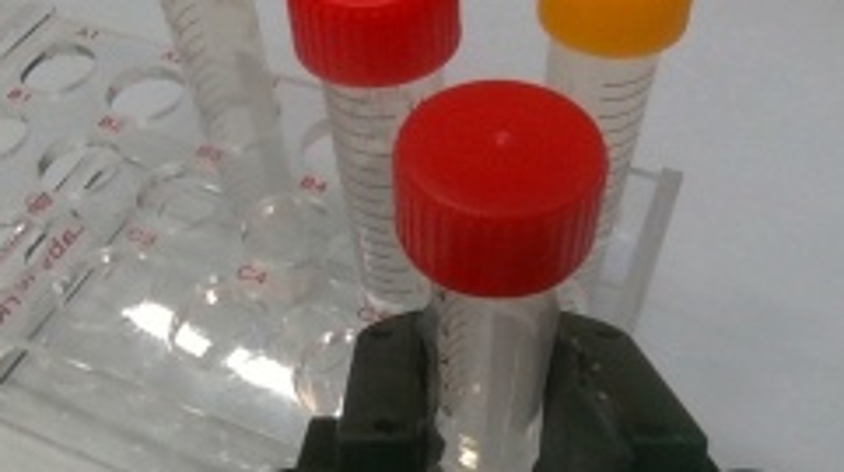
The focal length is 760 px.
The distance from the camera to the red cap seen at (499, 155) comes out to 2 inches.
